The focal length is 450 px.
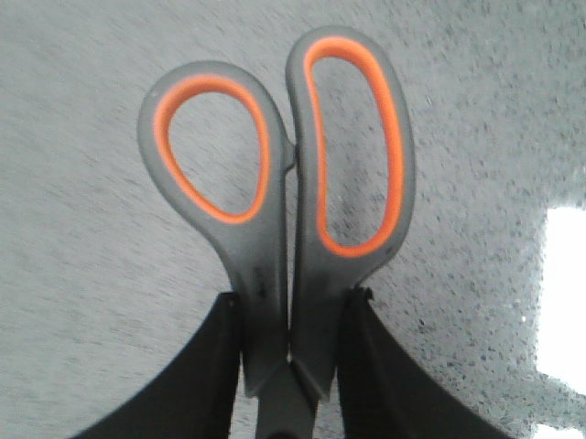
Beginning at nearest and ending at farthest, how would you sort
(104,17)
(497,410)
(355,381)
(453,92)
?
1. (355,381)
2. (497,410)
3. (453,92)
4. (104,17)

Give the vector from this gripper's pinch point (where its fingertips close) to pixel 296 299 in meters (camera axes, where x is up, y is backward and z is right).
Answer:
(0.009, 0.004, 0.001)

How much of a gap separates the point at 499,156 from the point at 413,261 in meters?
0.075

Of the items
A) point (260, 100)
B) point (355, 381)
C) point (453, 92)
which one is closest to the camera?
point (355, 381)

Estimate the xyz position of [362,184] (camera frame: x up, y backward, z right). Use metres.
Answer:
(0.010, -0.274, 0.042)

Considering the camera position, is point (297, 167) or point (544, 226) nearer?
point (297, 167)

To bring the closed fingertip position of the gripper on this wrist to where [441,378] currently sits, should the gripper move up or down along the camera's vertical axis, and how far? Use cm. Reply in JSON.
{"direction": "down", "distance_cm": 6.3}

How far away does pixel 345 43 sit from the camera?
122 mm

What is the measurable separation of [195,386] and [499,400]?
0.217m

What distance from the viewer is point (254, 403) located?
10.91 inches

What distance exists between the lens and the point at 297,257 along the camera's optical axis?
0.115 metres

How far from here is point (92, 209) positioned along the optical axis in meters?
0.331

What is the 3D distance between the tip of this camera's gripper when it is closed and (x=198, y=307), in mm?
193

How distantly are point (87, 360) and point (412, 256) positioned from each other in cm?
23.2

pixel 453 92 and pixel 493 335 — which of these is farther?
pixel 453 92

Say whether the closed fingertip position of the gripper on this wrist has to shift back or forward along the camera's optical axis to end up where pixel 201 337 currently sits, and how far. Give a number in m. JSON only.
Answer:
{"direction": "back", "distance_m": 0.028}

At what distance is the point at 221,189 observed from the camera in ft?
0.992

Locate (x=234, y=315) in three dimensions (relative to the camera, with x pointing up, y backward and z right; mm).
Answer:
(-26, -102, -13)

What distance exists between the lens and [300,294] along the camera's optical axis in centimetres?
11.2

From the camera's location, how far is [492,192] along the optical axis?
0.251 meters

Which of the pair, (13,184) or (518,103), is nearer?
(518,103)

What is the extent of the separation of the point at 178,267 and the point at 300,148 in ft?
0.686

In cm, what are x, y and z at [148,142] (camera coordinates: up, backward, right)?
(1.4, -10.9, -3.5)

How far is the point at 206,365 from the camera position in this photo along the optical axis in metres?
0.081

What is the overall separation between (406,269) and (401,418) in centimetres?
19.8

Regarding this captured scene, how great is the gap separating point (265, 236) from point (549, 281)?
7.54 inches

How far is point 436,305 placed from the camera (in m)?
0.251
